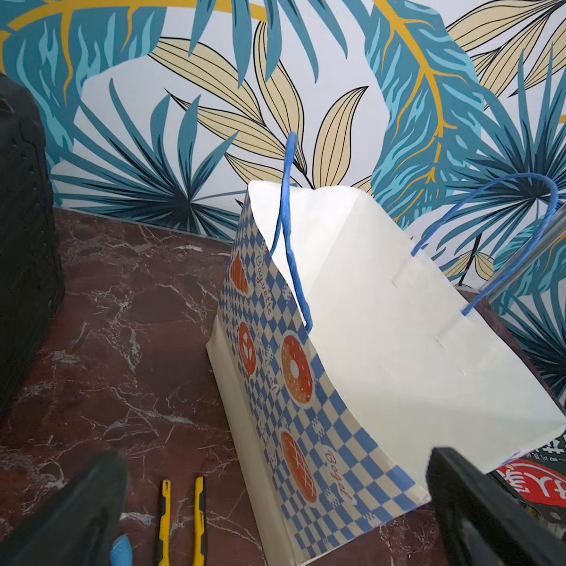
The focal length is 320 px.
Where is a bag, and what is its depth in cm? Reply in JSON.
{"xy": [392, 380], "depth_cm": 36.7}
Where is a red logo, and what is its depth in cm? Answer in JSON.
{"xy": [247, 348], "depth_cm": 31.8}
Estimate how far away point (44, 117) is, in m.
0.518
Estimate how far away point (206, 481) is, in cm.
37.8
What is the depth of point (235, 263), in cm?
32.4
